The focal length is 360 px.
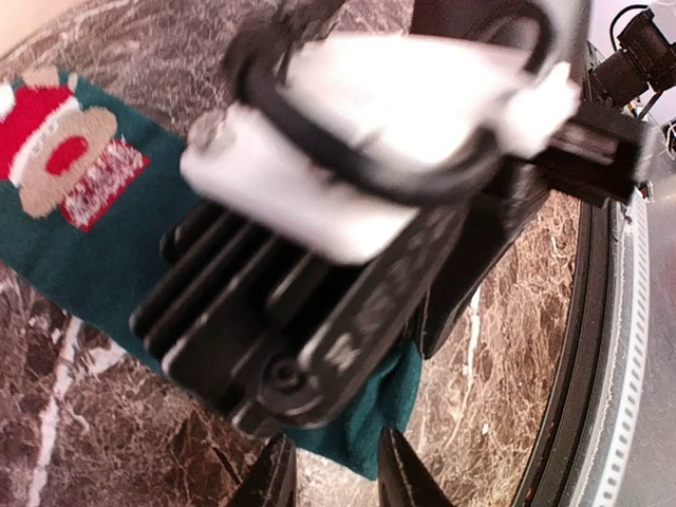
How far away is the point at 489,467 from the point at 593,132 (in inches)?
6.31

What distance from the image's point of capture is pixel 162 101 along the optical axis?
149 millimetres

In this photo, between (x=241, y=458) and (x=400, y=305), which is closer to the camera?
(x=400, y=305)

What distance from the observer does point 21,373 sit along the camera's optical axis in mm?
96

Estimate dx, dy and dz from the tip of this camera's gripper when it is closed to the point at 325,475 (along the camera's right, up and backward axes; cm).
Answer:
(-0.3, -3.5, -3.4)

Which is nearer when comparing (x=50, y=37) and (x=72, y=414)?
(x=72, y=414)

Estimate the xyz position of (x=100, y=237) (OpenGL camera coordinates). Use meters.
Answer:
(-0.088, 0.007, -0.121)

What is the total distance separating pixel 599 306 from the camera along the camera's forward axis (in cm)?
21.4

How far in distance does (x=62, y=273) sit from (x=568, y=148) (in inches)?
6.56

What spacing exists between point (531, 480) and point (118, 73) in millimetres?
307

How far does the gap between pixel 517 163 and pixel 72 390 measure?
0.155 m

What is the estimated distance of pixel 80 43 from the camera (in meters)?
0.142

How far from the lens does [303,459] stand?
0.124 metres

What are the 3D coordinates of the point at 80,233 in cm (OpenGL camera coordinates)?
(-9.7, 0.8, -11.8)

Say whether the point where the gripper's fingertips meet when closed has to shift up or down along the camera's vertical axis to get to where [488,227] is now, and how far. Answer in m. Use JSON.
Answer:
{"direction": "up", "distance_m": 0.058}

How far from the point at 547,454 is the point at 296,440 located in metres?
0.151

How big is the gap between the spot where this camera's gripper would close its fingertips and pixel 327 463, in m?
0.047

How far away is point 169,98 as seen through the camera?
15.0cm

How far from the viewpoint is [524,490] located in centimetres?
15.0

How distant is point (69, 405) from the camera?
0.329 feet

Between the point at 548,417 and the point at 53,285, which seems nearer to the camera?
the point at 53,285

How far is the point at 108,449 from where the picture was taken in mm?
101

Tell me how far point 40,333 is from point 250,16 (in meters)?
0.201

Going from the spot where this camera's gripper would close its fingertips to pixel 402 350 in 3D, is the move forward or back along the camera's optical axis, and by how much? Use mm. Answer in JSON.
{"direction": "forward", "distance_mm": 41}

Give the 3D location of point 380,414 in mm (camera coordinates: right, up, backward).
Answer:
(20, -61, -128)

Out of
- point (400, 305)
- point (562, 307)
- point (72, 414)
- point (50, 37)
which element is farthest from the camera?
point (562, 307)

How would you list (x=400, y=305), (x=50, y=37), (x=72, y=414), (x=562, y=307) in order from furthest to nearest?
(x=562, y=307)
(x=50, y=37)
(x=72, y=414)
(x=400, y=305)
